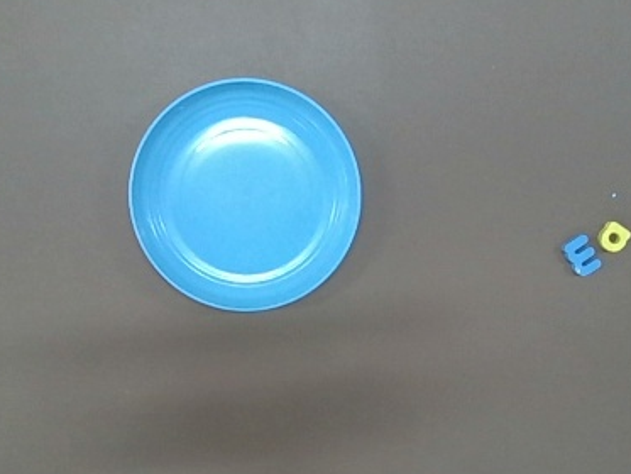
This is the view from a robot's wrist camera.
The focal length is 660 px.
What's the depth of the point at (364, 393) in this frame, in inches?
24 in
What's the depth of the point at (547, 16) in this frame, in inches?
23 in
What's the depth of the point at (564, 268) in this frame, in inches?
24 in
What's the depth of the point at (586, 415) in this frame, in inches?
25 in
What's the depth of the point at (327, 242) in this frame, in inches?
23 in
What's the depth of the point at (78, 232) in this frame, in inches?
22 in
